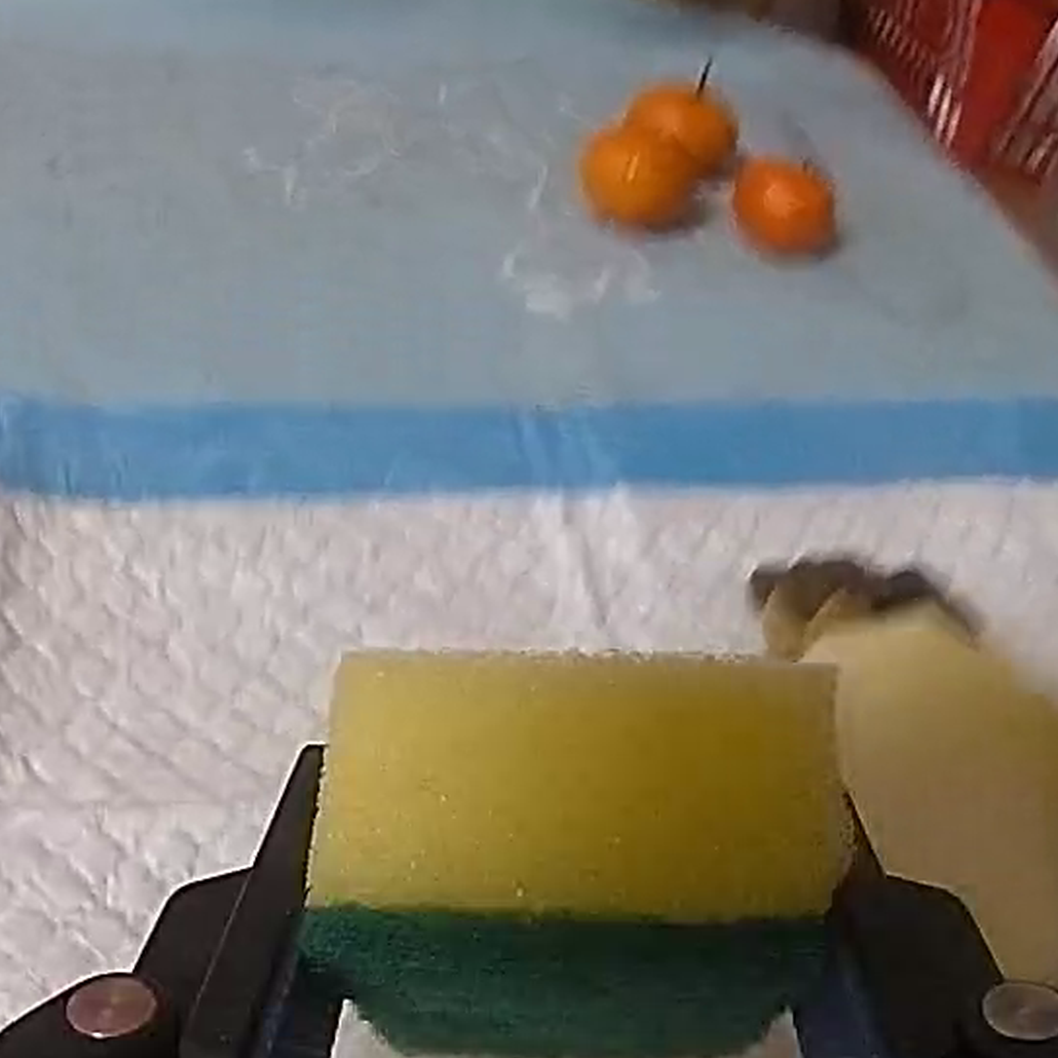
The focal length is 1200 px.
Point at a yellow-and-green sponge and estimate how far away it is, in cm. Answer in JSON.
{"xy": [577, 858], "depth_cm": 8.6}
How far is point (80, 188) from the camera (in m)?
0.320
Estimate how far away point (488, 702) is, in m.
0.092
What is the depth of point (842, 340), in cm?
35.0
